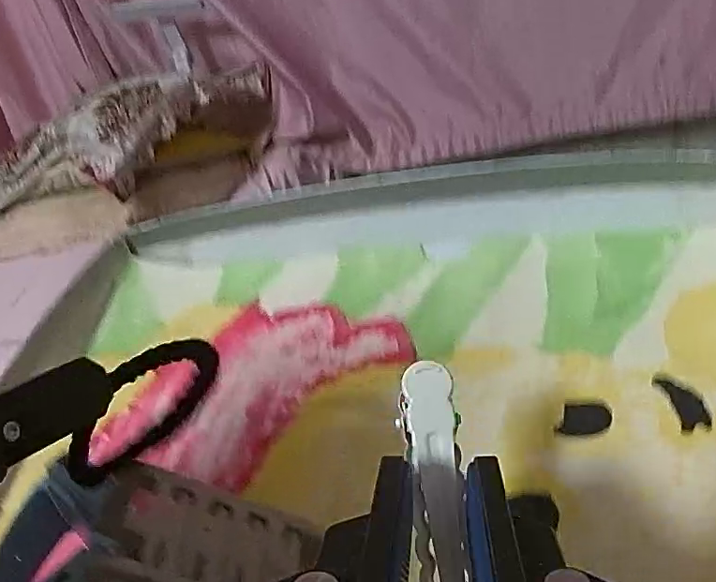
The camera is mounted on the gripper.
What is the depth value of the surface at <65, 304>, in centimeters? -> Approximately 29.6 centimeters.
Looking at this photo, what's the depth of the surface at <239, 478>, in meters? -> The camera is 0.195 meters from the surface at <239, 478>.
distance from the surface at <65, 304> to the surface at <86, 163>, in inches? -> Somewhere around 29.0 inches.
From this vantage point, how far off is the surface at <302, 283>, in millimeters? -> Roughly 272 millimeters from the viewpoint.
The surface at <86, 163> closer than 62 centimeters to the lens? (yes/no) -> No.
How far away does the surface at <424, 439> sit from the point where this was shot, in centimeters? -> Somewhere near 12.7 centimeters.
